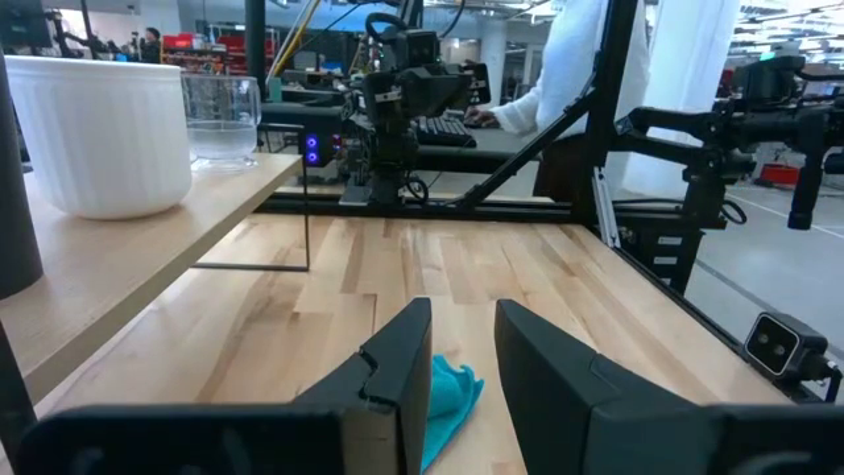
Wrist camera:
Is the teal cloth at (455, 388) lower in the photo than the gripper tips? yes
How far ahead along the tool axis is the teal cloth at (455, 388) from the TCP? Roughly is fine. 0.17 m
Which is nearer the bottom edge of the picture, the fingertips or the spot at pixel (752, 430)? the spot at pixel (752, 430)
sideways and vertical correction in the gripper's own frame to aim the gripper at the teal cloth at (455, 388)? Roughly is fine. right by 0.01 m, down by 0.16 m
